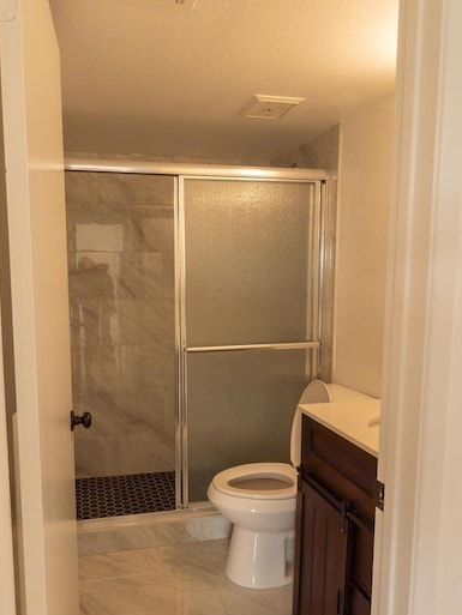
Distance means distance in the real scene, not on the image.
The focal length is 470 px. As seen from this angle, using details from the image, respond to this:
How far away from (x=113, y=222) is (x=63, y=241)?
181 cm

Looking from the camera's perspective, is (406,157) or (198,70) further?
(198,70)

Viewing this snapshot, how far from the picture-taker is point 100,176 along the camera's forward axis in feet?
9.96

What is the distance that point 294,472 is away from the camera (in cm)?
226

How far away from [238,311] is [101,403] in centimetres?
125

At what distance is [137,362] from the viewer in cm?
318

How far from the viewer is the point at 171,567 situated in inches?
85.0

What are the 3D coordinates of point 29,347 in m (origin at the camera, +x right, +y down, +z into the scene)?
(-0.35, 0.07, 0.77)

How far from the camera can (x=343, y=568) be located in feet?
4.66

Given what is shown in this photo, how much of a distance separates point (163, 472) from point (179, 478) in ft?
2.51

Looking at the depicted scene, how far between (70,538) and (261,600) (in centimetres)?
111

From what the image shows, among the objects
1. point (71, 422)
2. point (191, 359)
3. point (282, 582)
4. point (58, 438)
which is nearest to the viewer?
point (58, 438)

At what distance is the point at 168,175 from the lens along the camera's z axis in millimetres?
2452

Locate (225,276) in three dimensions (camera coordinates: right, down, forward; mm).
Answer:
(-43, -150, 2524)

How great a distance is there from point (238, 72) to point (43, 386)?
1563mm

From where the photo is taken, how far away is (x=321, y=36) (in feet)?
5.67

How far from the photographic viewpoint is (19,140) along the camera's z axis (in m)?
0.76

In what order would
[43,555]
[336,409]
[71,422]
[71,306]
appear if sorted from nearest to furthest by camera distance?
[43,555]
[71,422]
[336,409]
[71,306]

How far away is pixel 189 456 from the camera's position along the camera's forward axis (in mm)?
2511

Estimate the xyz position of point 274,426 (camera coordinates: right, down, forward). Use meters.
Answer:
(0.24, 0.69, 2.65)

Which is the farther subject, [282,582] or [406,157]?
[282,582]

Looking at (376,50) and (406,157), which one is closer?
(406,157)

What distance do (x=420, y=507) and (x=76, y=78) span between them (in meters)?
1.95
